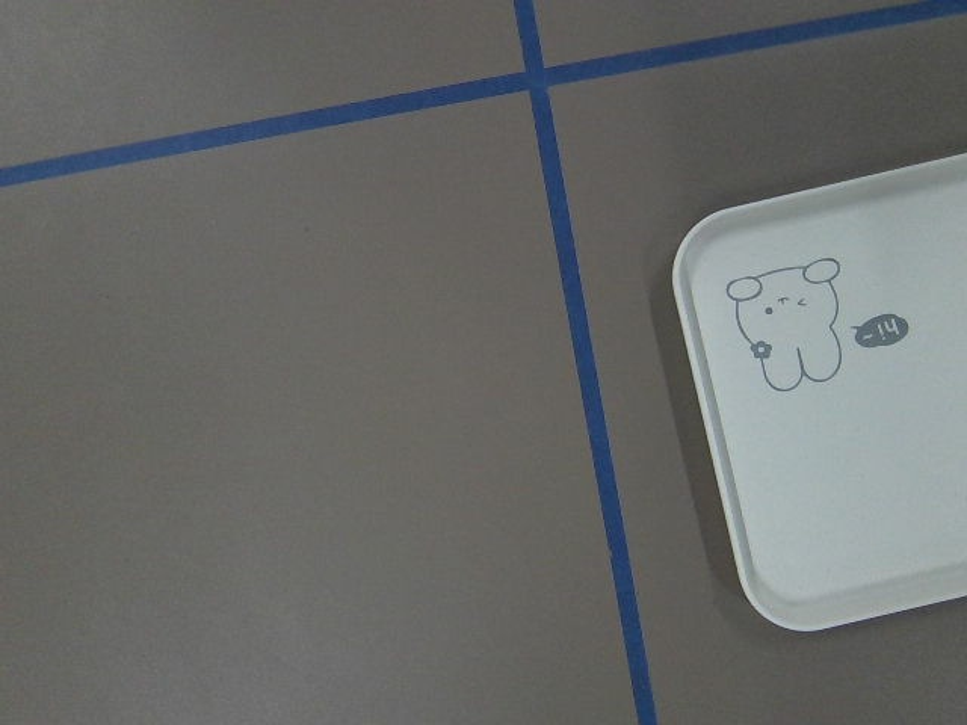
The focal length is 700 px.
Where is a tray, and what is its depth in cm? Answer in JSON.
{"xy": [861, 500], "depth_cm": 36.5}
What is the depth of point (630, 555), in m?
0.37
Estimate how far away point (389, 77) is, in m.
0.37
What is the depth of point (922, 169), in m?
0.36
